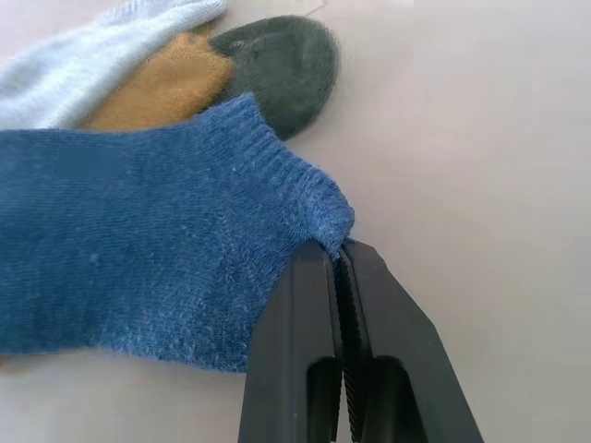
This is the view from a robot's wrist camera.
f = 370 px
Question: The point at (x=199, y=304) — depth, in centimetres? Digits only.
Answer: 9.4

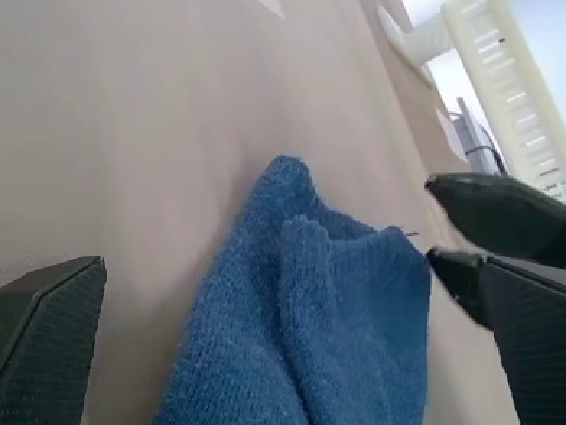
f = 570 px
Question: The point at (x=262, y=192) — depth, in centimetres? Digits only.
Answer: 16.7

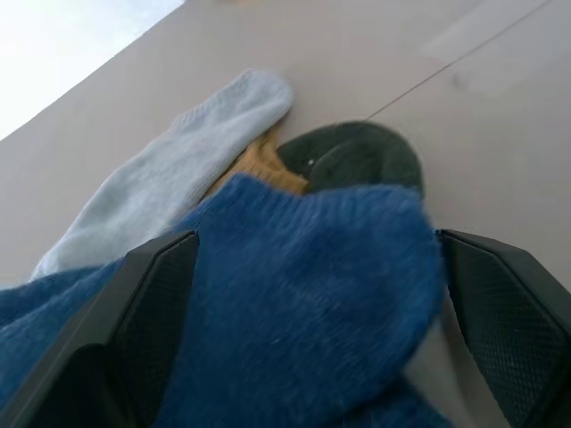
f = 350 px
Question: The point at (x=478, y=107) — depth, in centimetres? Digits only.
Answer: 13.3

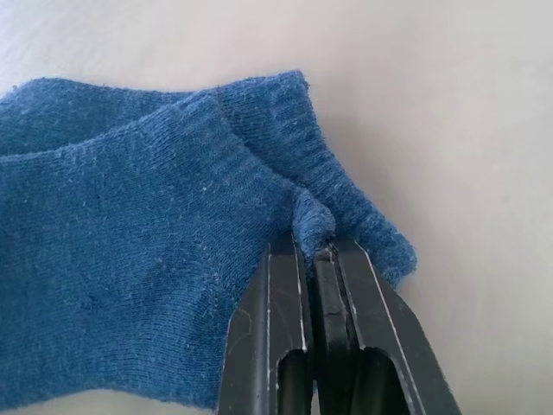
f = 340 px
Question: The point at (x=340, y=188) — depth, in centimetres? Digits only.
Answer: 9.4

